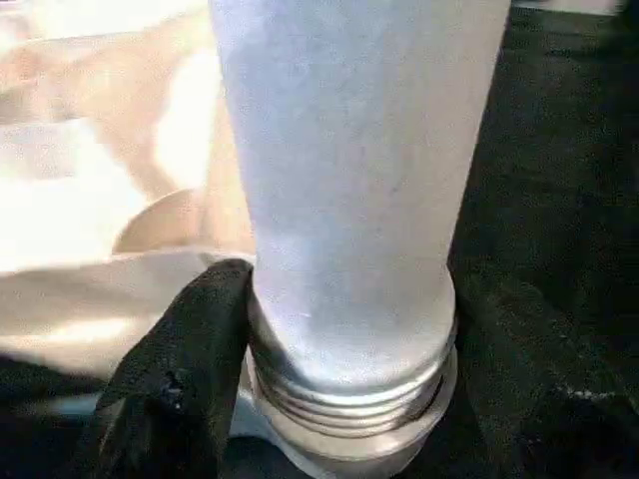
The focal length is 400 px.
How much distance separates the camera from the corner socket at (350, 453)? -> Around 86 mm.
What distance is the point at (369, 362) from the camera at? -> Around 80 mm.
Work out how far the corner socket at (350, 453) is from the point at (416, 124). -> Around 70 mm.
How much distance separates the camera from the point at (98, 446)? -> Around 54 mm.
Is the point at (164, 427) less than 80 mm out from the lens? -> Yes.
